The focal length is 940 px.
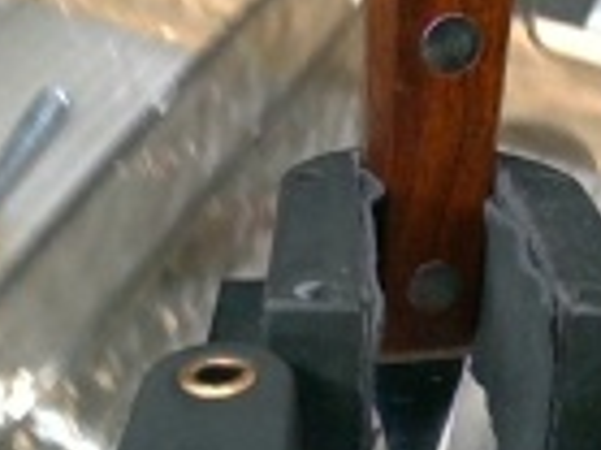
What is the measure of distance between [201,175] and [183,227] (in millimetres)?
52

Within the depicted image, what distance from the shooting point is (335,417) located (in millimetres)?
75

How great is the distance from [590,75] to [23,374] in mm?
197

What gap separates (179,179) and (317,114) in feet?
0.14

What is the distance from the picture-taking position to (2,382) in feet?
0.69

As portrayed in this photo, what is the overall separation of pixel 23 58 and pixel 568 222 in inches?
12.49

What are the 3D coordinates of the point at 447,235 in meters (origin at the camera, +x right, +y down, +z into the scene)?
(0.015, 0.001, 0.093)

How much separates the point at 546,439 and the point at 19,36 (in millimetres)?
341

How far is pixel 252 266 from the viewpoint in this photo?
0.836 ft

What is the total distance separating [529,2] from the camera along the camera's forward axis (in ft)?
0.97

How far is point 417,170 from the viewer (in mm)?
89

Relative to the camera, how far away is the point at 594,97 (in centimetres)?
30.5

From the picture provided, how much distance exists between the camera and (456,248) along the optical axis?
3.69 inches

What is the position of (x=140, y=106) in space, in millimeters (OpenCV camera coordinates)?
(-58, -44, 344)

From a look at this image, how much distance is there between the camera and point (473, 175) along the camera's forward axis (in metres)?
0.09

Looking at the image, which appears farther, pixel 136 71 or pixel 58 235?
pixel 136 71

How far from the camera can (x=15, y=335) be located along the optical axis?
0.21m

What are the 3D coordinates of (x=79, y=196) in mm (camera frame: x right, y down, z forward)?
(-50, -7, 216)
